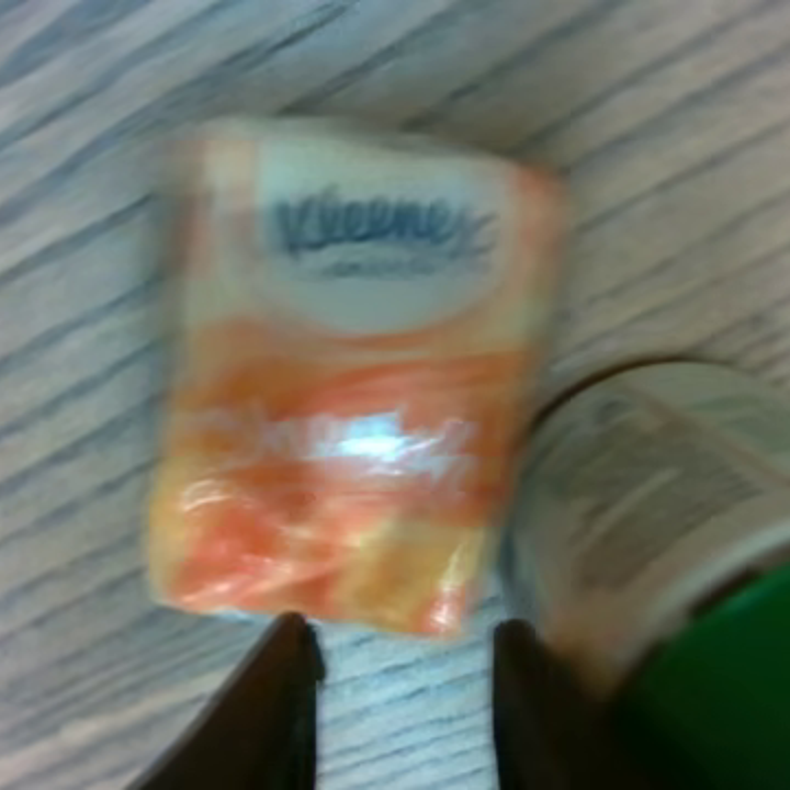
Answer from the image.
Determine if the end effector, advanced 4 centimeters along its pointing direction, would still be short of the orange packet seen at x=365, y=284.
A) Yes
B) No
B
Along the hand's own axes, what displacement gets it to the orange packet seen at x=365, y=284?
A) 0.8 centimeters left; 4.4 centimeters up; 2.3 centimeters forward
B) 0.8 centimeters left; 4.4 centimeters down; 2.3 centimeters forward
A
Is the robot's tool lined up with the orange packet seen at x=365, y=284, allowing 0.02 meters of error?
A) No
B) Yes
A
